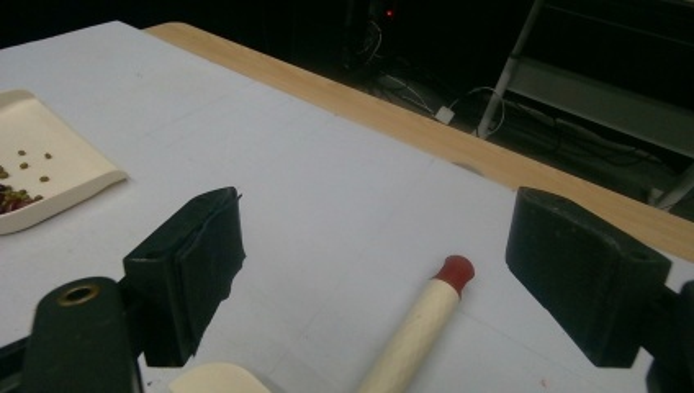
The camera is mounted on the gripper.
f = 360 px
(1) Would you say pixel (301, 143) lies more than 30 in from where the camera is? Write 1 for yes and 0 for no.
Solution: 0
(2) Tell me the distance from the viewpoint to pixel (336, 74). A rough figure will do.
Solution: Approximately 166 cm.
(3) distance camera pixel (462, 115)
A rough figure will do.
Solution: That's 165 cm.
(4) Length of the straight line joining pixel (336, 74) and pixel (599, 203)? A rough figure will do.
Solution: Estimated: 145 cm.
